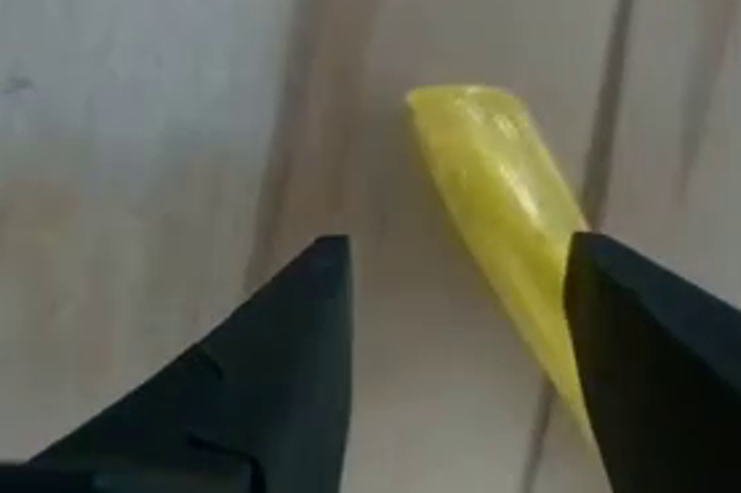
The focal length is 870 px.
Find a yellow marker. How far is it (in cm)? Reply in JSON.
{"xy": [502, 187], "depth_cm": 11.5}
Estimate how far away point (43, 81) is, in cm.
11.5
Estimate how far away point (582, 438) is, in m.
0.126
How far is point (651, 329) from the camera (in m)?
0.082
